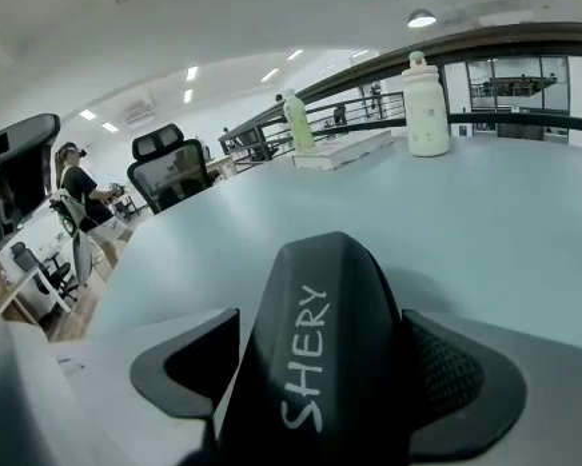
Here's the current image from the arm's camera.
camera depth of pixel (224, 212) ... 433 mm
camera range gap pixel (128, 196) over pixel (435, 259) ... 6046 mm
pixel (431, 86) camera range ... 236 mm
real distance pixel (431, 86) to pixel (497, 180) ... 194 mm
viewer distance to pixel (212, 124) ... 6127 mm
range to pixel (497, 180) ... 179 mm
